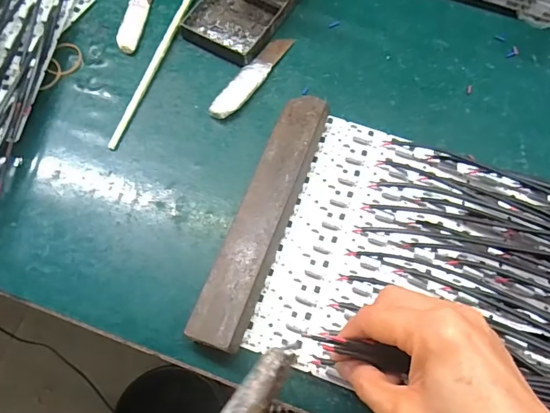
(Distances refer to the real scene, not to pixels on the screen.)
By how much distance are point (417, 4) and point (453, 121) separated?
0.425ft

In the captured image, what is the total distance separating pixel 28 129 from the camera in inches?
13.49

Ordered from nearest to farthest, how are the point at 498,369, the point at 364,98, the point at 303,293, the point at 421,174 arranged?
the point at 498,369 → the point at 303,293 → the point at 421,174 → the point at 364,98

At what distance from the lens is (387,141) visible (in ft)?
1.148

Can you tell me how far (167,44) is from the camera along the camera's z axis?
38.3 cm

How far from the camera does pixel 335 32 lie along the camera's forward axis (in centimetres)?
39.6

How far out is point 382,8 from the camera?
40.9cm

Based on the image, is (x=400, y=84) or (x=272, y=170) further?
(x=400, y=84)

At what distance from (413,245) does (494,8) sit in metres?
0.265

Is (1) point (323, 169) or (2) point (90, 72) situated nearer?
(1) point (323, 169)

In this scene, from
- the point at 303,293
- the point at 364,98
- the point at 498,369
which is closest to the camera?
the point at 498,369

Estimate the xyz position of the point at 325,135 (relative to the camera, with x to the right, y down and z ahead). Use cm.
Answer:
(4.1, -5.7, 35.3)

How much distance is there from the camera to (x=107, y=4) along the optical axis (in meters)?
0.407

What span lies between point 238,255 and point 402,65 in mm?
229

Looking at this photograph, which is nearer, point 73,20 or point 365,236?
point 365,236

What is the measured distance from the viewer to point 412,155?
0.345 m

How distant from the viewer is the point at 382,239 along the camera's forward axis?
0.313 m

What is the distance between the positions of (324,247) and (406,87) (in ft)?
0.542

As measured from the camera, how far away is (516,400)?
7.50 inches

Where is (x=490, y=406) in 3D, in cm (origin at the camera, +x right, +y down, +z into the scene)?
(9.5, 8.8, 18.7)

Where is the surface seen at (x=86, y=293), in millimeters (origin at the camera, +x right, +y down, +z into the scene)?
(-131, 61, 296)

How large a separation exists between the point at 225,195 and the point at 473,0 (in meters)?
0.309

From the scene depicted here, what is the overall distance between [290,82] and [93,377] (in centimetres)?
78.2
